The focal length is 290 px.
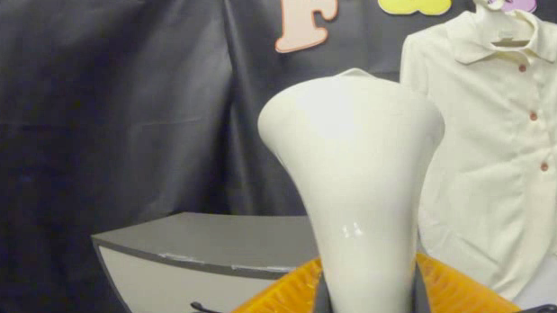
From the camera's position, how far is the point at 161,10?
2.590 feet

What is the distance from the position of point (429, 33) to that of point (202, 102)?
2.101 ft

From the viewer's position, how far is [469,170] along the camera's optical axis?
368mm

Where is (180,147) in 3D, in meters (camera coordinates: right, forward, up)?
(-0.282, 0.807, 0.024)

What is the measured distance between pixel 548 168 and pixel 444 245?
22.4 cm

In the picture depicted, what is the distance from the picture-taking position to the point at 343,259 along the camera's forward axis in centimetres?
11.2

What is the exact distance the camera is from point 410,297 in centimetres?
10.2

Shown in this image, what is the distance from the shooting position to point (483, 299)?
0.077m

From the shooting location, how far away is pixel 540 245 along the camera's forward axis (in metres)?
0.305

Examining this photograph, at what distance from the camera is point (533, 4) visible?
565 mm

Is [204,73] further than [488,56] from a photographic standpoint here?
Yes

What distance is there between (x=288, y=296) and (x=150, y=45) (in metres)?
0.886

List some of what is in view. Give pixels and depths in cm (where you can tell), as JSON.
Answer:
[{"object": "grey counter", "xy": [197, 240]}, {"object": "garment steamer", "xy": [357, 198], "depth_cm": 11.2}, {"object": "cream shirt", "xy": [525, 153], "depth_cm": 33.7}]

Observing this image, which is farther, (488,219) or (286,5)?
(286,5)

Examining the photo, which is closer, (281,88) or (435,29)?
(435,29)

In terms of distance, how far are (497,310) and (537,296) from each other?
1.478ft

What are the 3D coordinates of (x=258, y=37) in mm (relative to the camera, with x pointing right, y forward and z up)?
(-84, 867, 421)

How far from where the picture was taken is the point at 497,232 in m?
0.338
